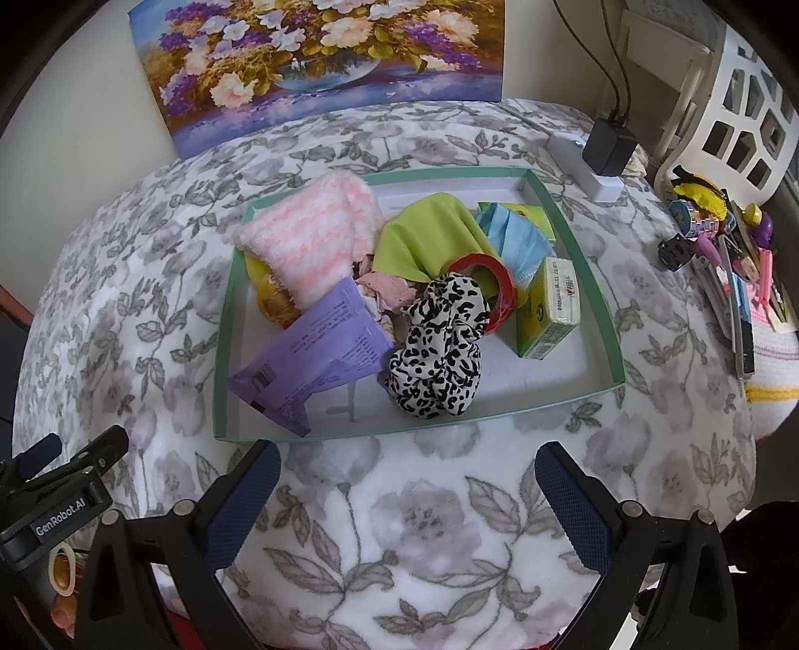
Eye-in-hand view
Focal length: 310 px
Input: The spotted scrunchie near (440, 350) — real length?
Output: around 9.4 cm
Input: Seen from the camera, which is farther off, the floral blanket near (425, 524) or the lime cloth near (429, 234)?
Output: the lime cloth
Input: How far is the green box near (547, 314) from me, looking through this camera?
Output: around 15.9 cm
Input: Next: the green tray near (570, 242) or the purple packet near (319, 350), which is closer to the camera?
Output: the purple packet
